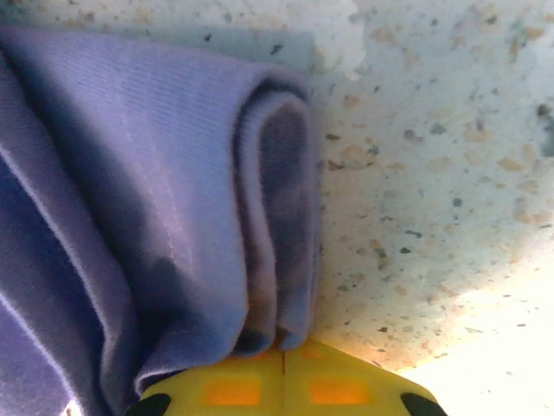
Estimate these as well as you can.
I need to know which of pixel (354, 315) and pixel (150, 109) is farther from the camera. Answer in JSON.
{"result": "pixel (354, 315)"}
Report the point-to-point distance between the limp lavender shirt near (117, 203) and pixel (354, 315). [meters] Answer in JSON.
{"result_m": 0.054}
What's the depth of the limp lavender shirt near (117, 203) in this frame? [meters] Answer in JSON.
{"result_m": 0.071}
